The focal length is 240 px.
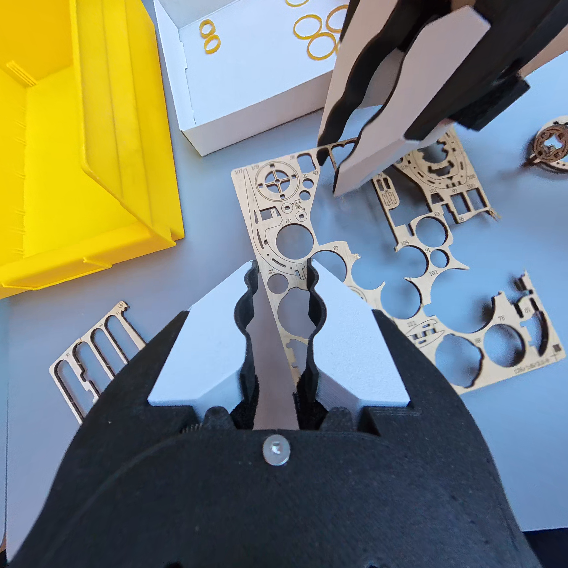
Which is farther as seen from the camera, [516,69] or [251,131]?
[251,131]

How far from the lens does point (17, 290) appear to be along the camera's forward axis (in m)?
0.204

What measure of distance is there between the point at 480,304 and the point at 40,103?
504mm

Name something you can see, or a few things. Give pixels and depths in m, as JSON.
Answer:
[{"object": "yellow bin", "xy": [92, 153], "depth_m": 0.124}, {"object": "white box", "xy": [245, 92], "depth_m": 0.232}, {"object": "thin laser-cut wooden sheet", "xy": [433, 276], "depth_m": 0.154}]

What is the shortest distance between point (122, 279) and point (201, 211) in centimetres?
9.9

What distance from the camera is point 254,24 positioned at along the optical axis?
0.243 metres

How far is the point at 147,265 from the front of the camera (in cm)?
22.2

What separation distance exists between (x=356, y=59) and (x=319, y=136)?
0.043 metres

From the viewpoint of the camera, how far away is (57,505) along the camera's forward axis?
4.6cm

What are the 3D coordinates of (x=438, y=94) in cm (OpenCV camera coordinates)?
(6.4, -7.9, 9.9)

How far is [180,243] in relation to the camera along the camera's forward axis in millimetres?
219

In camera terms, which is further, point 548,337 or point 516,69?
point 548,337

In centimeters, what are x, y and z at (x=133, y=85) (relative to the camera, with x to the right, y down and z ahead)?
(-12.0, -15.8, 19.0)

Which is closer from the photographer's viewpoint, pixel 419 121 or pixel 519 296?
pixel 419 121

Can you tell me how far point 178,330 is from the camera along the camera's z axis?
0.086 metres

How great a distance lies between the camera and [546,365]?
0.493 ft

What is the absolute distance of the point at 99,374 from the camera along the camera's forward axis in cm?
20.9

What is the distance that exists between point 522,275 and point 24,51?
0.528 meters
